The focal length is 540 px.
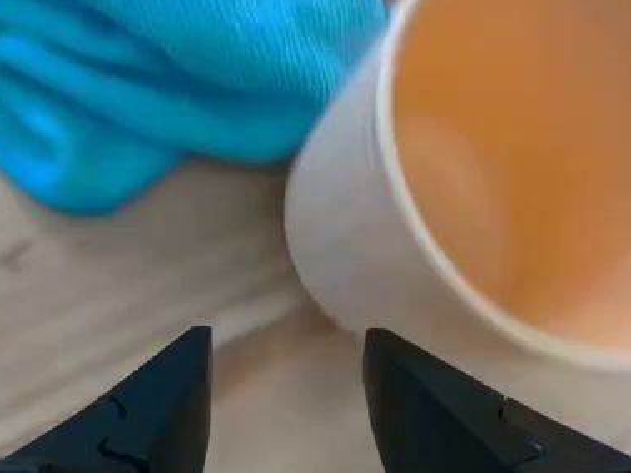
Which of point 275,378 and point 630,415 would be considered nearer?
point 275,378

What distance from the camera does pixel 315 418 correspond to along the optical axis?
0.563ft

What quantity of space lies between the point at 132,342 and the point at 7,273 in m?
0.043

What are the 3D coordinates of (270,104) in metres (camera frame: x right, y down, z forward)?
(-0.013, -0.037, 0.154)

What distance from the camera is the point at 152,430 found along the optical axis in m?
0.061

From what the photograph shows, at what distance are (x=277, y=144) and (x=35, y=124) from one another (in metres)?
0.070

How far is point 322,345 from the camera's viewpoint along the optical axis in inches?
6.95

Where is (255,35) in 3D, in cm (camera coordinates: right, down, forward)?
(-1.6, -5.2, 14.1)

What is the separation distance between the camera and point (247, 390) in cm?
16.6

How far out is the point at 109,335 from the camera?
156 mm

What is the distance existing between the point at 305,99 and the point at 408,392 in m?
0.092

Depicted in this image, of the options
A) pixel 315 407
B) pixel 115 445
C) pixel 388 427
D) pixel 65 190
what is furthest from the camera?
pixel 315 407

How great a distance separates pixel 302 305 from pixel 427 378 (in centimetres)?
9.5

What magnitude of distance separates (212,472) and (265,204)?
3.40 inches

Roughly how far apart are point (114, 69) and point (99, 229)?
0.157 ft

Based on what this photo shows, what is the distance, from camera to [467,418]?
0.234 ft

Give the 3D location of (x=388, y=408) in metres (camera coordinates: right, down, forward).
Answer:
(0.012, 0.030, 0.093)

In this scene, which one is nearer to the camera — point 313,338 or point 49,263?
point 49,263

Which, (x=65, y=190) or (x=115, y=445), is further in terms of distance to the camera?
(x=65, y=190)

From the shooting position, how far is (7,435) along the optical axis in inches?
5.62

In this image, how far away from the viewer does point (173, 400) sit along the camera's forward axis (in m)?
0.069

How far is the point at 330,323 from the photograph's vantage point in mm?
179

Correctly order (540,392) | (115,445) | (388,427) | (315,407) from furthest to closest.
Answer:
(540,392)
(315,407)
(388,427)
(115,445)
